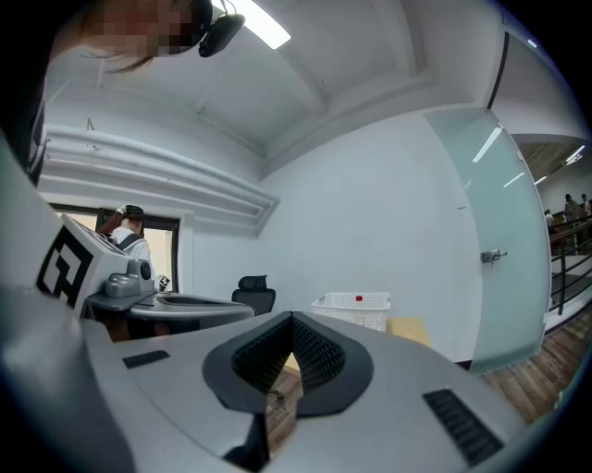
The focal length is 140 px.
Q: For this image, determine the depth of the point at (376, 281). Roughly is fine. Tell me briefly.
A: The camera is 4 feet from the point at (376, 281).
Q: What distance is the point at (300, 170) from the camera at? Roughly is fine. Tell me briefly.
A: The depth is 5 feet.
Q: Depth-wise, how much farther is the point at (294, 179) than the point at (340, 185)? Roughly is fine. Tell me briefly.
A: The point at (294, 179) is farther by 1 foot.
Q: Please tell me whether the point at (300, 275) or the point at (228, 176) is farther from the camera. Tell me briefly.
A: The point at (300, 275) is more distant.
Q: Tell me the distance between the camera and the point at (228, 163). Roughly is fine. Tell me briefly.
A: That's 6 feet.
